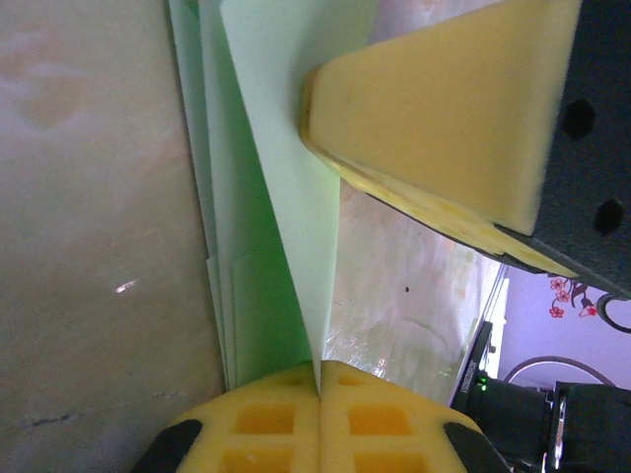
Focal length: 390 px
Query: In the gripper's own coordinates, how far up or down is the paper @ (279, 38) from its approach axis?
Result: Up by 0.070 meters.
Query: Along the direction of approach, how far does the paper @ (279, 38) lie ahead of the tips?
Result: 0.009 meters.
